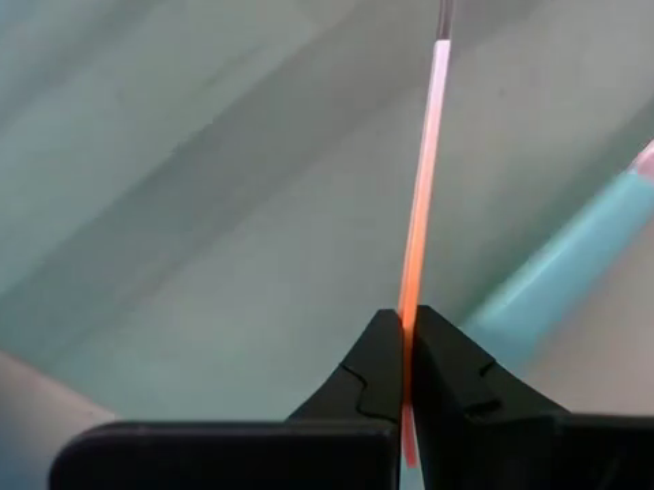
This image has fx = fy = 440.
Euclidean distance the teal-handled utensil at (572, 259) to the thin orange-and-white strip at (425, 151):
0.05 meters
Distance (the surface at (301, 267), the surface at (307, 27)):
0.06 meters
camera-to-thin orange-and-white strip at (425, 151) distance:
0.10 meters
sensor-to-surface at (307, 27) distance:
0.10 meters
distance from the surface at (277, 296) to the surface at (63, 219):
0.06 meters
